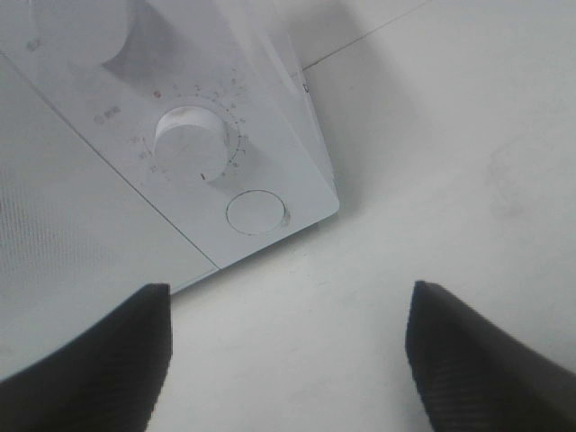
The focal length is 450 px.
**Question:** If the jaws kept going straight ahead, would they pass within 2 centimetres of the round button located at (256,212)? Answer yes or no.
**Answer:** No

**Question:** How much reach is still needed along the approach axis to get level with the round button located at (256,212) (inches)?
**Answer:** 5.8

